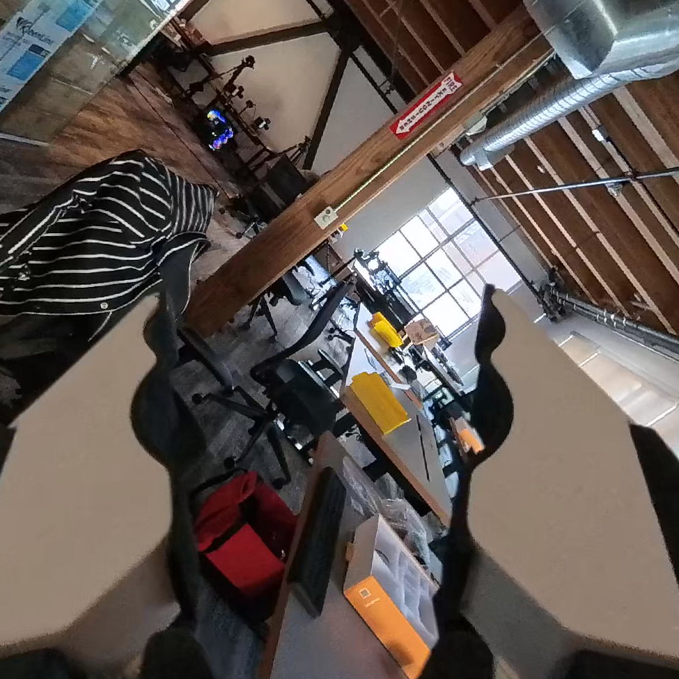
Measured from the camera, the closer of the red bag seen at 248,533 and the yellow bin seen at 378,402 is the red bag.
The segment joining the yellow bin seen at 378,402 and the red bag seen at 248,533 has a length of 78.8 centimeters.
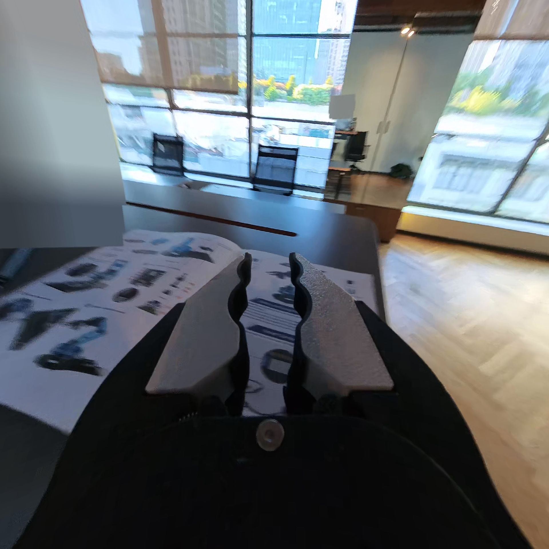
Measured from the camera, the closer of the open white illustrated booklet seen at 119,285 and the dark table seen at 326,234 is the open white illustrated booklet.
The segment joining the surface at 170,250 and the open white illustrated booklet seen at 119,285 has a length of 9.0 centimeters.
